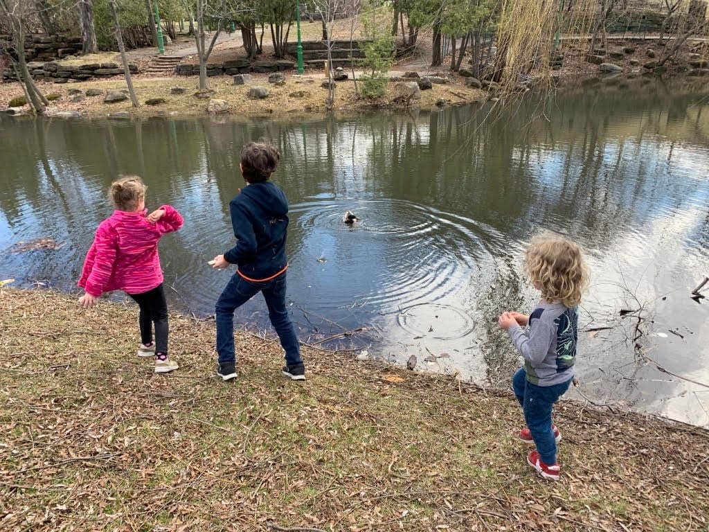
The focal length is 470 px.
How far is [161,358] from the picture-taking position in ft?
11.2

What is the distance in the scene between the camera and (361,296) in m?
6.00

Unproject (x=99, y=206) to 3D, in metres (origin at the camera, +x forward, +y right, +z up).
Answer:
(9.00, -4.87, 1.13)

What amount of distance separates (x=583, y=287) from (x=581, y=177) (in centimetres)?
901

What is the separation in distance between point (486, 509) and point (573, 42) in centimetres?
279

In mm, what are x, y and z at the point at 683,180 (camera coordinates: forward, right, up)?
(9969, 6939, 1806)

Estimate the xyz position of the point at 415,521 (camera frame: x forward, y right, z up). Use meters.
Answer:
(2.33, 0.30, -1.26)

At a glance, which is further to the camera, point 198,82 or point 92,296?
point 198,82

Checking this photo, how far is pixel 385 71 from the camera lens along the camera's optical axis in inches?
830

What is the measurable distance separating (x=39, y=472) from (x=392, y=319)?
147 inches

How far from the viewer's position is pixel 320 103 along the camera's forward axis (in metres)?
21.2

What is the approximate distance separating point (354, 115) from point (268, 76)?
761cm

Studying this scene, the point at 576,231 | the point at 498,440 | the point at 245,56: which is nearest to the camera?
the point at 498,440

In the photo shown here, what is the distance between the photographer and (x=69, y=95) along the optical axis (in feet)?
69.9

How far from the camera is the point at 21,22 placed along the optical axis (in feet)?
58.3

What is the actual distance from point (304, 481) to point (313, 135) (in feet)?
46.8

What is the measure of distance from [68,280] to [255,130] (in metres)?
11.6

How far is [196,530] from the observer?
7.16ft

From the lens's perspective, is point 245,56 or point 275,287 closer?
point 275,287

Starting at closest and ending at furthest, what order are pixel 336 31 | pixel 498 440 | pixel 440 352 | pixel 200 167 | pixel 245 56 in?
pixel 498 440 → pixel 440 352 → pixel 200 167 → pixel 245 56 → pixel 336 31

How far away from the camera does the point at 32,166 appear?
11961 mm

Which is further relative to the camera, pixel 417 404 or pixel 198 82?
pixel 198 82

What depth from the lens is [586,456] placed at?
290 cm
